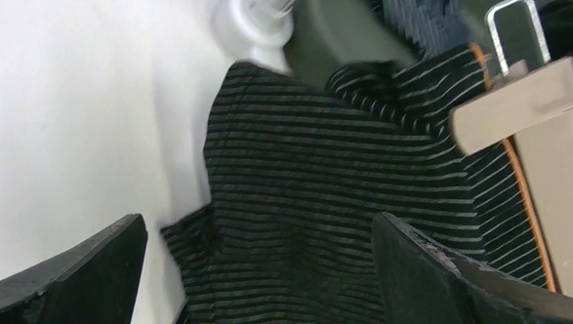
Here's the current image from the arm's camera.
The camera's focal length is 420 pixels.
From where this photo was taken, how far away is the spot at pixel [330, 47]? (Unit: meters) Just the number. 0.299
Tell me the distance from the viewpoint to the spot at pixel [466, 248]. (Unit: meters) Just the number. 0.181
How far does the camera sit from the spot at pixel [312, 118]? (Unit: meters) Just the number. 0.205
